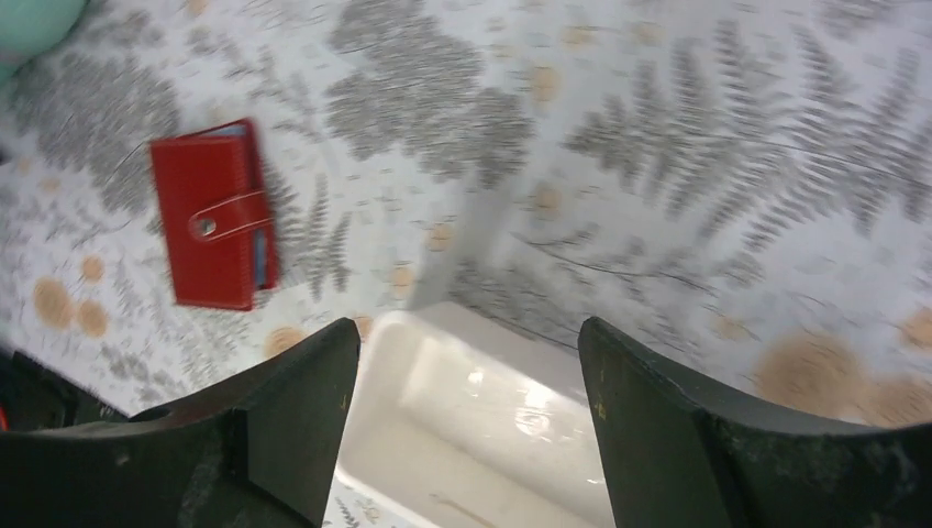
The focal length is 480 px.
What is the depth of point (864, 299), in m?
0.216
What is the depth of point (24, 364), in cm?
38.3
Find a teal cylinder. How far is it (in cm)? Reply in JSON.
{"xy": [30, 30], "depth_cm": 28.9}
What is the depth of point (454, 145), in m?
0.256
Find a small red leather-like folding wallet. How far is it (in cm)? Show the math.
Location: (204, 162)
Edges: (201, 132), (232, 308)
Apparent size = √((232 - 201)² + (308 - 132)²) = 179 px
True size ≈ 10.5 cm
Distance = focal length × true size / apparent size = 480 × 10.5 / 179 = 28.2 cm
